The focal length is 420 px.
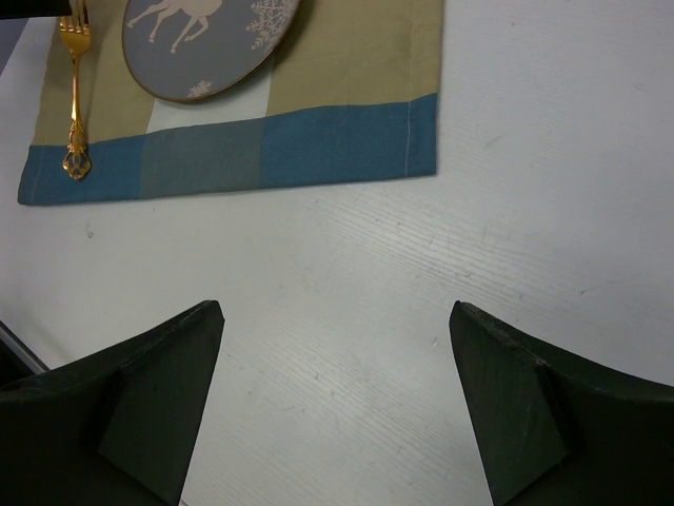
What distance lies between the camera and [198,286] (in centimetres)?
36.6

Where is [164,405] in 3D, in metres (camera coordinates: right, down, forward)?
(-0.042, 0.038, 0.102)

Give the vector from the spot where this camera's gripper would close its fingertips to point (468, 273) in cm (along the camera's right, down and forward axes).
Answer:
(9.3, -0.5, 13.8)

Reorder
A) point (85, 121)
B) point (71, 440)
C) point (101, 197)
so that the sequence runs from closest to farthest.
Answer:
point (71, 440), point (101, 197), point (85, 121)

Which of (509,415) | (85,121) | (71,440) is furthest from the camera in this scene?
(85,121)

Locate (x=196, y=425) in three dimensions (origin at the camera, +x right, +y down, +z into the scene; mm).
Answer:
(-41, 52, 124)

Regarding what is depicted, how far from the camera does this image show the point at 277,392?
0.32 m

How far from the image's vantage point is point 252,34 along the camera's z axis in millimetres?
383

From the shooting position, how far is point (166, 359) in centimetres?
10.4

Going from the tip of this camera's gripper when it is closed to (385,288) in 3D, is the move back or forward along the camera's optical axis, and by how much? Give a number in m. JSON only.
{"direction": "forward", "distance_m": 0.157}

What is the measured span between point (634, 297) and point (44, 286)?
52.6 centimetres

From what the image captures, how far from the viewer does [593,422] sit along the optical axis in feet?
0.21

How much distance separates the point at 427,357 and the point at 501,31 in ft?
0.81

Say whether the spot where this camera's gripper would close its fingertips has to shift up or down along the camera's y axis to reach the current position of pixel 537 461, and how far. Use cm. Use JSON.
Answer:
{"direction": "down", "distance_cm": 2.1}

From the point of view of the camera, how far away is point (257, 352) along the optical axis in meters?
0.33

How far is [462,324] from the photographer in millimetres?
132

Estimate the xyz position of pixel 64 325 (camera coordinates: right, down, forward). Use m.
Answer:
(-0.272, 0.075, 0.416)

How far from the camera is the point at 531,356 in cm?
9.0

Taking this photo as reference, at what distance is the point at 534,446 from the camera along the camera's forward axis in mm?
84

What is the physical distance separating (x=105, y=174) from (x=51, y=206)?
0.09 metres

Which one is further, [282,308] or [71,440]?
[282,308]

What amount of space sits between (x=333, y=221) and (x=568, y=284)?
0.559 feet

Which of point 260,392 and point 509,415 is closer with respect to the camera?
point 509,415

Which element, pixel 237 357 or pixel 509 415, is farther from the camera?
pixel 237 357

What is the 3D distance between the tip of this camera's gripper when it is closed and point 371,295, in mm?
163

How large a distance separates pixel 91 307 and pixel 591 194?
441 mm

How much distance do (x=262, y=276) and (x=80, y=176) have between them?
9.96 inches
